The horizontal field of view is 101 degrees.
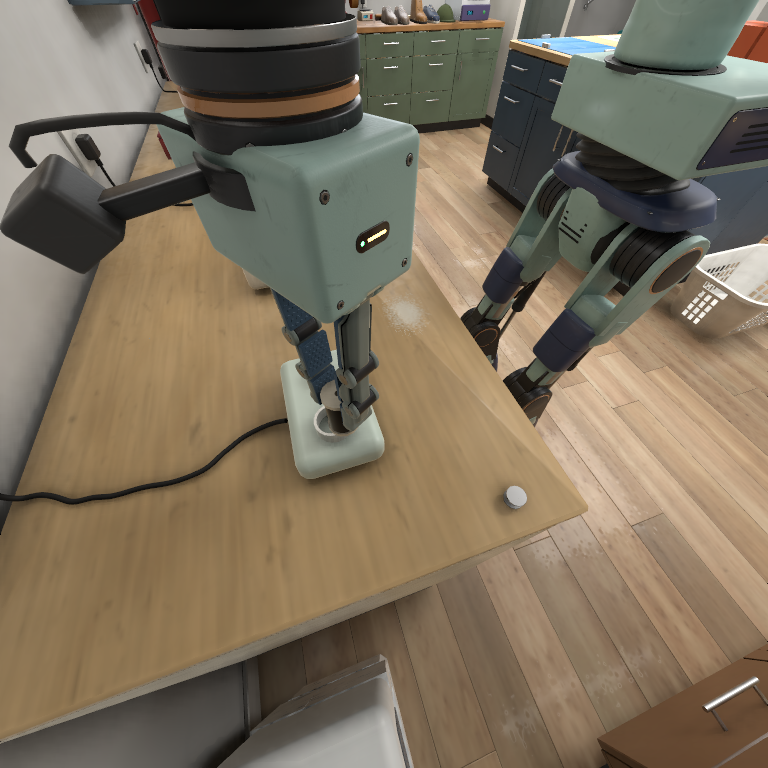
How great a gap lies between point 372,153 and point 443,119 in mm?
4312

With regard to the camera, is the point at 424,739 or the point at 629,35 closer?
the point at 629,35

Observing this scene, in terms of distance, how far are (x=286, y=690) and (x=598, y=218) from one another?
4.314 feet

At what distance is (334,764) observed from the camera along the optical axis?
1.148ft

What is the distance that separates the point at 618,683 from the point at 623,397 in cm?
102.1

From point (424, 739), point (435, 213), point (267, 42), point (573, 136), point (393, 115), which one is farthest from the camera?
point (393, 115)

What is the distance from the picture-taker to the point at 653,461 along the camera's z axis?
1.213m

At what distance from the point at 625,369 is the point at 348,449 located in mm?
1656

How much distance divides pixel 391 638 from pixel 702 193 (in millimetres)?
1218

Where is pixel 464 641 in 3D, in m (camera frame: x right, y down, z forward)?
(0.230, 0.735, 0.893)

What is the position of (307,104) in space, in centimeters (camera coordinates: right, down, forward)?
(-2.4, -8.6, 9.6)

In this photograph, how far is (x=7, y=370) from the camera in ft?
1.300

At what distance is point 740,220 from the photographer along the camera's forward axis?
158.4cm

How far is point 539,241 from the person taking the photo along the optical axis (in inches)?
28.18

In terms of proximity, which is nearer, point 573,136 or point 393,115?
point 573,136

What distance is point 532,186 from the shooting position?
214.0 centimetres

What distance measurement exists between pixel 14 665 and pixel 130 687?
10.3cm

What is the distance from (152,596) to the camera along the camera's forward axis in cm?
29.3

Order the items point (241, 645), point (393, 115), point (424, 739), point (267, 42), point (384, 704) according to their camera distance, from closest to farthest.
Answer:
point (267, 42) → point (241, 645) → point (384, 704) → point (424, 739) → point (393, 115)

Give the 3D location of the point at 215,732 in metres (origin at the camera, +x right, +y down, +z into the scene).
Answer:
(-0.335, 0.693, 0.622)

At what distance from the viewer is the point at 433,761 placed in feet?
2.492

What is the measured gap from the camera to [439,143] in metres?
3.273
